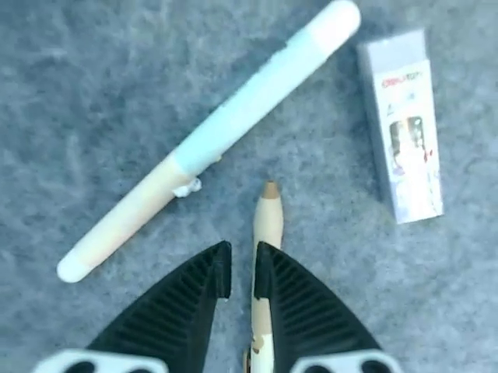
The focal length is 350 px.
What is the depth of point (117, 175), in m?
0.129
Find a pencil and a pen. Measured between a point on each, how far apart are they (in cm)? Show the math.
Pencil: pixel (270, 214), depth ≈ 13.0 cm
Pen: pixel (211, 140), depth ≈ 11.5 cm
Difference in the image plane ≈ 3.2 cm
Depth difference = 13.0 - 11.5 = 1.5 cm
Straight-line distance = √(difference in the image plane² + depth difference²) = √(3.2² + 1.5²) = 3.5 cm
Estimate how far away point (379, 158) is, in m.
0.119
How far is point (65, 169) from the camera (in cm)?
12.8
